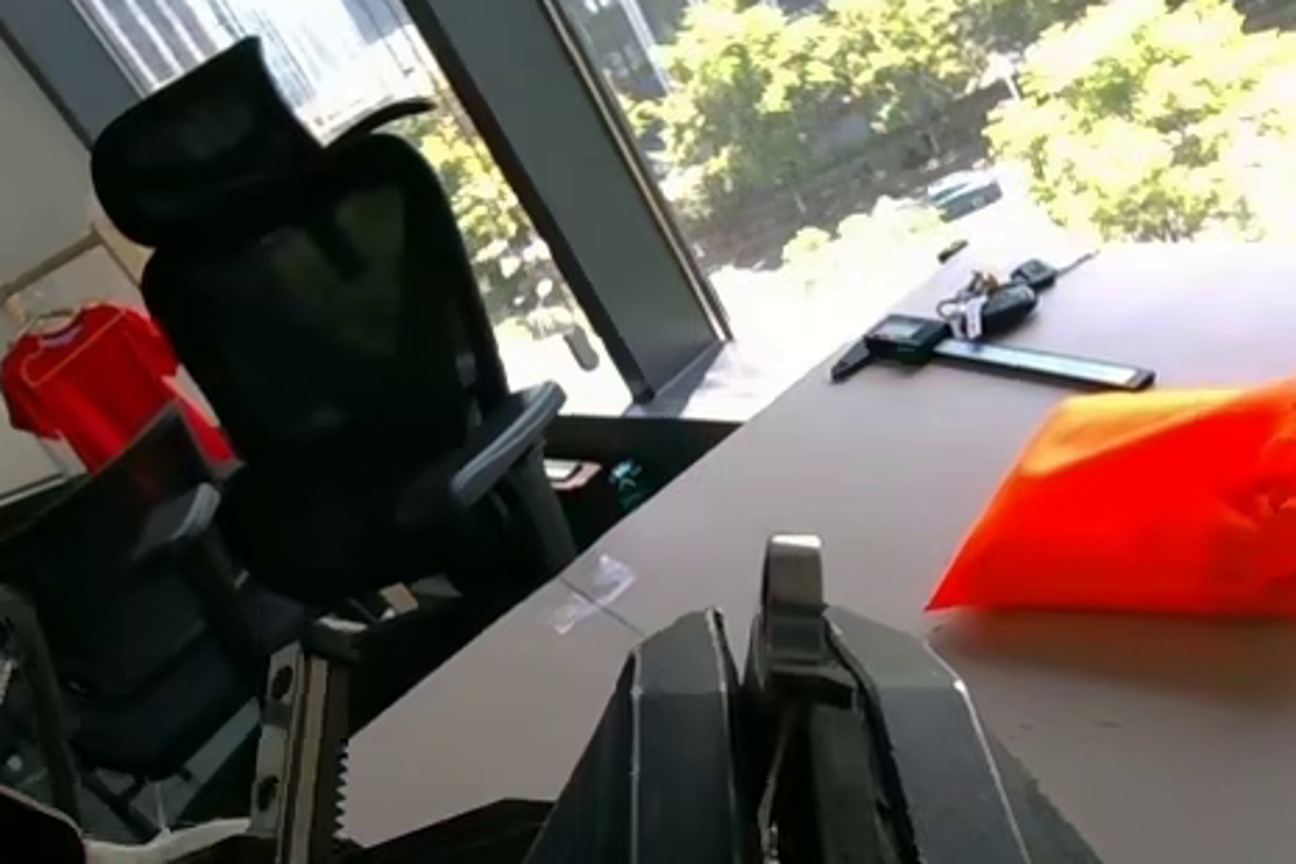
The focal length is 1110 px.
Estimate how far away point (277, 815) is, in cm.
17.2
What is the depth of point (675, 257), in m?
1.688
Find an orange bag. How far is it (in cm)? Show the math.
Location: (1197, 503)
Edges: (1222, 391), (1222, 614)
Size in pixels = 614 - 391 = 223 px
Actual size ≈ 8.5 cm
Depth = focal length × actual size / size in pixels = 1110 × 8.5 / 223 = 42.3 cm
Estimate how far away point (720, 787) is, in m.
0.071
